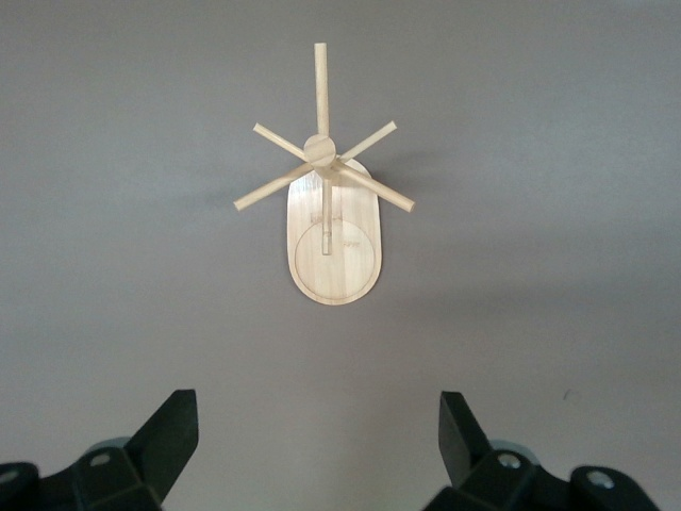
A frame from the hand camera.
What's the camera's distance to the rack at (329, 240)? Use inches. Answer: About 17.9 in
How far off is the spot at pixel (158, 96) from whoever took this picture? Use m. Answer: About 0.590 m
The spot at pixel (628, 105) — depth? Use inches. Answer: About 23.2 in
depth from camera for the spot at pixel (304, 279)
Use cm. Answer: About 61.6 cm
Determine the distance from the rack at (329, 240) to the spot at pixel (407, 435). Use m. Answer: About 0.384 m
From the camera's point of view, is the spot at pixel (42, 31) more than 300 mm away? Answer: Yes
